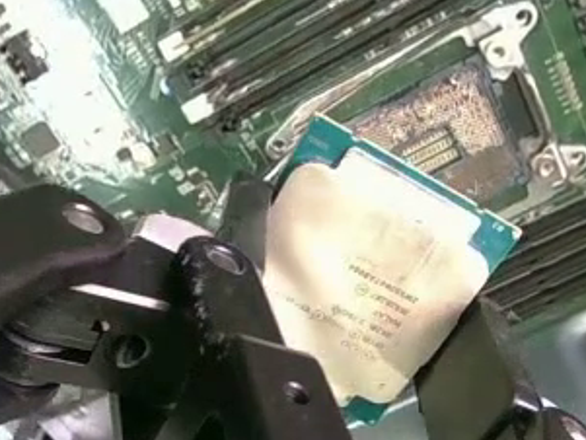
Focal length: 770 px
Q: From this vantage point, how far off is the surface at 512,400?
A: 12.2 cm
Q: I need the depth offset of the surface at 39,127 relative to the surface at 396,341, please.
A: 13.7 cm
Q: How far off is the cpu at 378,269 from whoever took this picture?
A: 14.3 cm
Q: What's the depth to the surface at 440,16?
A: 26.8 cm
